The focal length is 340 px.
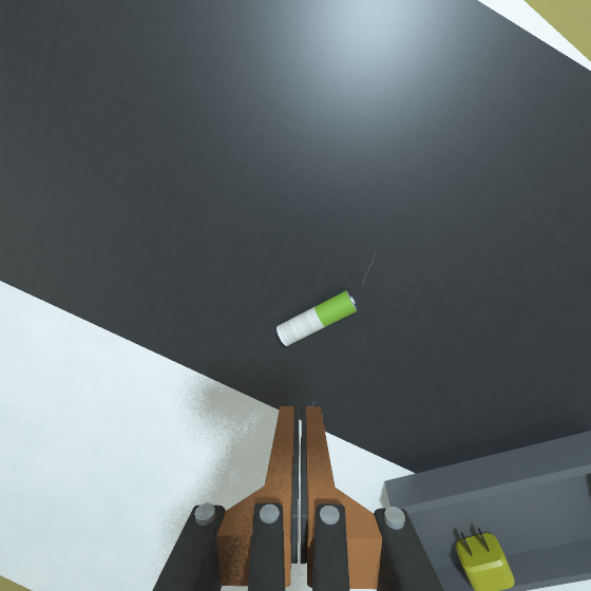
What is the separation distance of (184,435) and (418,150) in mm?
251

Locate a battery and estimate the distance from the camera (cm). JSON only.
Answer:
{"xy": [316, 318], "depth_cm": 20.6}

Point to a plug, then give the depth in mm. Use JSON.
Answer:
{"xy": [484, 563], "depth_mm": 247}

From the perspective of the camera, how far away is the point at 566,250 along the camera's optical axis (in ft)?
0.649

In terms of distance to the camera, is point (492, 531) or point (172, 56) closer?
point (172, 56)

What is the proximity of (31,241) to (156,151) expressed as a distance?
10.3 cm

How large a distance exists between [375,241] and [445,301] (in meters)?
0.059

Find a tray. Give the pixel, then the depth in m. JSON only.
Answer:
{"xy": [516, 519], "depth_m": 0.261}

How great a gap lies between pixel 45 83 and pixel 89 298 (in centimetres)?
12.4

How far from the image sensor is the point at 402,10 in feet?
0.546

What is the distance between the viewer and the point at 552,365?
22.1 centimetres

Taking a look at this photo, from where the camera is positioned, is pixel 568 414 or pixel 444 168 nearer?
pixel 444 168

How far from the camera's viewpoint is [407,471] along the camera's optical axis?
25.7 centimetres

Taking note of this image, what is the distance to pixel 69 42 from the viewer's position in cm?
18.0

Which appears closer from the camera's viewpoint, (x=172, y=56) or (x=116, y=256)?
(x=172, y=56)

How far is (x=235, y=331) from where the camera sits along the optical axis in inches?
8.97

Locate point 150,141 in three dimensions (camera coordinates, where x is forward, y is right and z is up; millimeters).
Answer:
(193, -82, 87)

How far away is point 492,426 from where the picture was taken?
23.9 cm

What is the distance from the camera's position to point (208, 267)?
21.5 centimetres

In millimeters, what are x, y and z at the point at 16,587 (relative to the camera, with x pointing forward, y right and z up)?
(1718, -1408, -1472)
